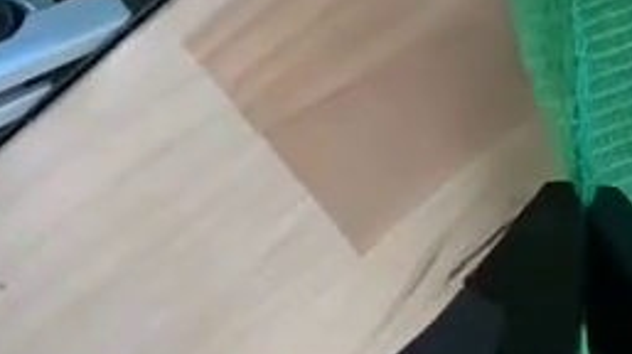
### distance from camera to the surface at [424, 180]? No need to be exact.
About 13 cm.

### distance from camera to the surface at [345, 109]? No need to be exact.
About 13 cm.

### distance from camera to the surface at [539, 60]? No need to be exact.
About 12 cm.

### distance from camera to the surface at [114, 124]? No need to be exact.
About 14 cm.

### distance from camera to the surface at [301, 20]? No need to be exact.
About 13 cm.

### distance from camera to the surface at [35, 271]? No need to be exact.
About 15 cm.

